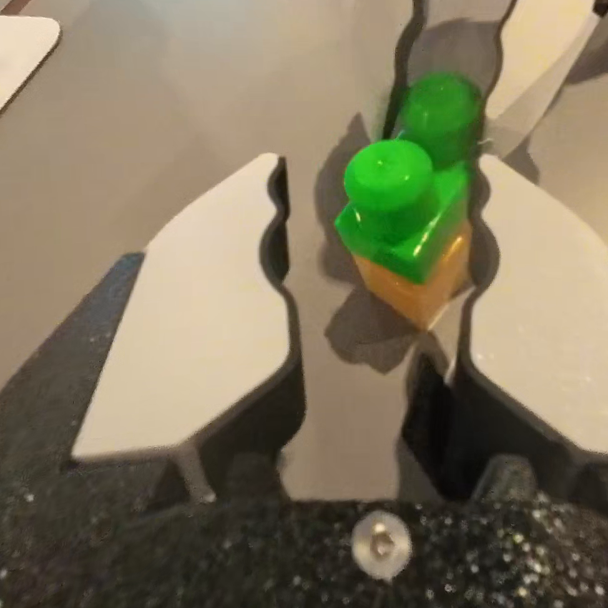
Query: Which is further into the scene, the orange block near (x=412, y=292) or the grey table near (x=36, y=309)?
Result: In terms of distance to the camera, between the orange block near (x=412, y=292) and the grey table near (x=36, y=309) the larger belongs to the grey table.
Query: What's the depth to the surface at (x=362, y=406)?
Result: The surface at (x=362, y=406) sits 204 millimeters from the camera.
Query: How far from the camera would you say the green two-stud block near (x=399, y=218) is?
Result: The scene depth at the green two-stud block near (x=399, y=218) is 142 millimeters.
